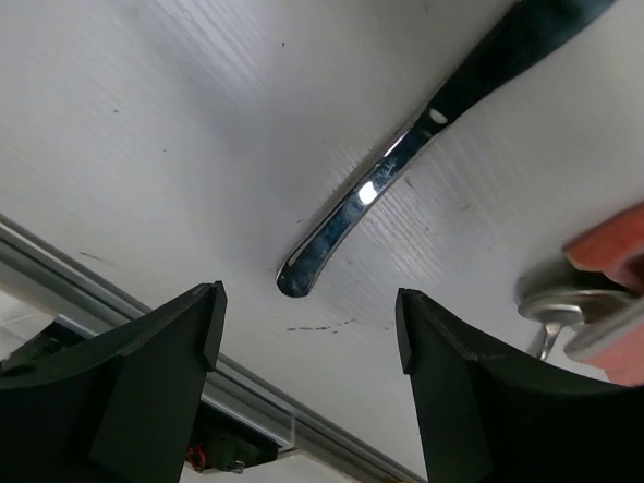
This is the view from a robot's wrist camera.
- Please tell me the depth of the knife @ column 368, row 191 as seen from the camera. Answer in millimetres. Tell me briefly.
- The knife @ column 368, row 191 appears at a camera distance of 170 millimetres.
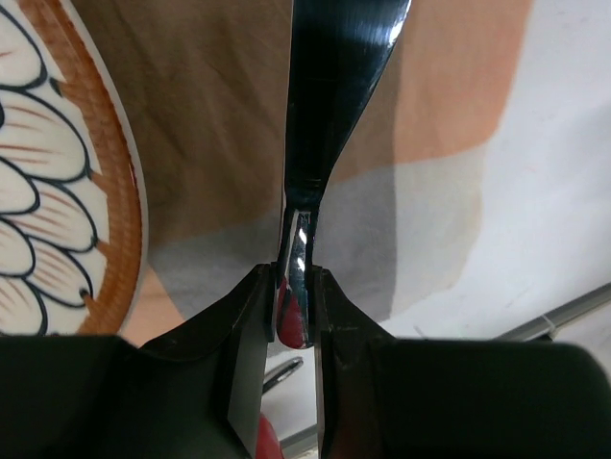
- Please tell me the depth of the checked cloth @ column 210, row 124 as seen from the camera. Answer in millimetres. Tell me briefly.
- The checked cloth @ column 210, row 124 appears at a camera distance of 114 millimetres.
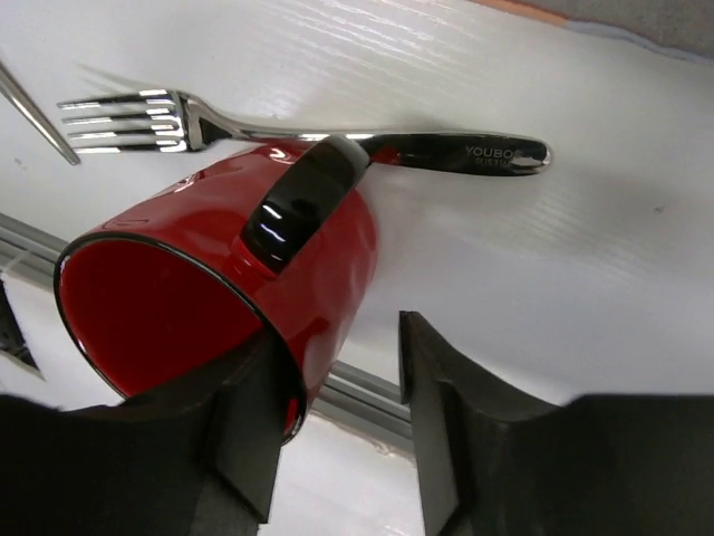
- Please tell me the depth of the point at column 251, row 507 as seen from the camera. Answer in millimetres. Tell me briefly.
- The point at column 251, row 507 appears at a camera distance of 88 millimetres.
